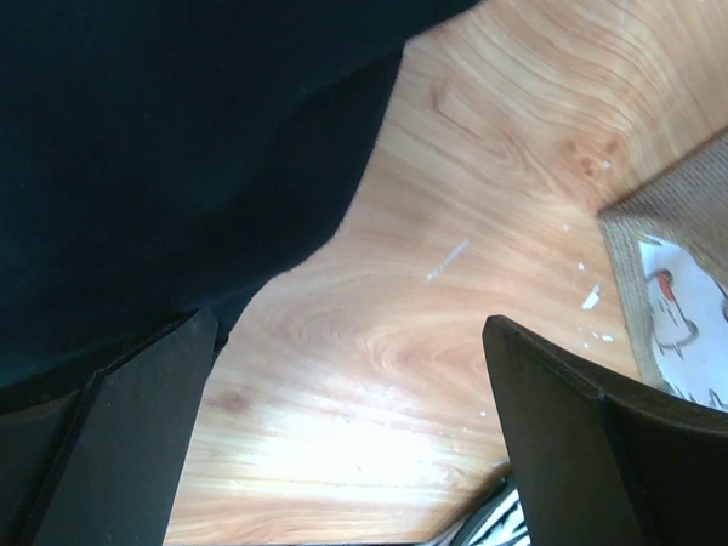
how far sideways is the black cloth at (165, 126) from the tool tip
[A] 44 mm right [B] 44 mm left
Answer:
B
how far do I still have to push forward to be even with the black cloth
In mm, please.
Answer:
16 mm
